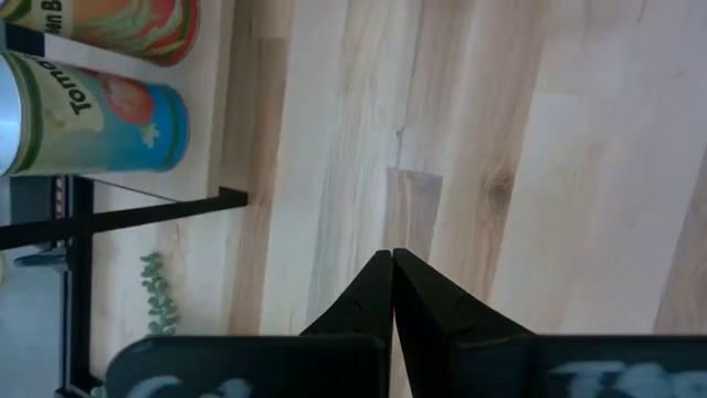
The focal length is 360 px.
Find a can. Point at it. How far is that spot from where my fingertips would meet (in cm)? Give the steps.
Where the fingertips would meet: pixel (390, 265), depth: about 11.0 cm
Can: pixel (92, 122), depth: about 19.6 cm
Ahead = object depth - fingertip depth = 19.6 - 11.0 = 8.6 cm
Right of the fingertips: about -15.7 cm
Down from the fingertips: about -6.4 cm
Total distance = sqrt(ahead^2 + right^2 + down^2) = sqrt(8.6^2 + (-15.7)^2 + (-6.4)^2) = 19.0 cm
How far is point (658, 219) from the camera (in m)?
0.195
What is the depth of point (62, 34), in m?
0.191
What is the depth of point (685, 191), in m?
0.190
